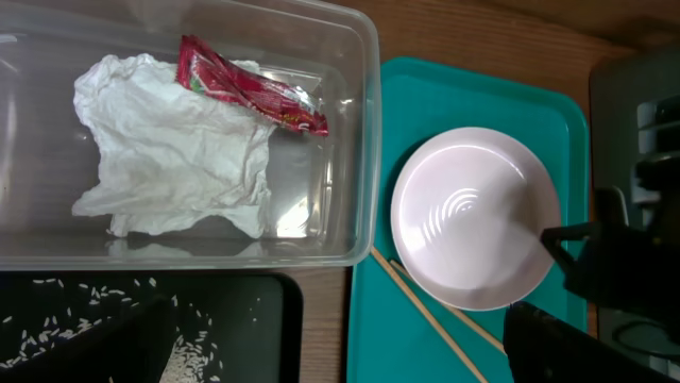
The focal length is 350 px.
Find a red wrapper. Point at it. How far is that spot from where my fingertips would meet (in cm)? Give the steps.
Where the fingertips would meet: pixel (337, 315), depth: about 9.5 cm
Red wrapper: pixel (208, 75), depth: about 28.2 cm
Ahead = object depth - fingertip depth = 28.2 - 9.5 = 18.7 cm
Right of the fingertips: about -10.8 cm
Down from the fingertips: about -13.0 cm
Distance = sqrt(ahead^2 + right^2 + down^2) = sqrt(18.7^2 + (-10.8)^2 + (-13.0)^2) = 25.2 cm
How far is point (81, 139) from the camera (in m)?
0.28
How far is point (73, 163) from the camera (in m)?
0.28
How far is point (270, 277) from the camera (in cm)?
31.9
